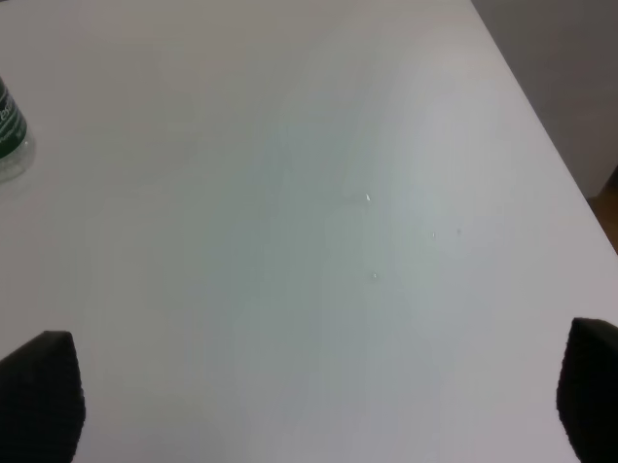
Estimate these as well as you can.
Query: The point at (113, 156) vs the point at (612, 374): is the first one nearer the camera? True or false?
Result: false
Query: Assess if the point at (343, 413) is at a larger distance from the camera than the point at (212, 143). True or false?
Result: false
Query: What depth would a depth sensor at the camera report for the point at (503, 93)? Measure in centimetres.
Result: 51.1 centimeters
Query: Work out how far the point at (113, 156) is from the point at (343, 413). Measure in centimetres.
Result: 27.2 centimeters
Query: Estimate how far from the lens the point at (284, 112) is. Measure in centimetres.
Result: 49.9 centimeters
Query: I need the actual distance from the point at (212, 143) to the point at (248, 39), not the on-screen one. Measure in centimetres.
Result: 14.1 centimeters
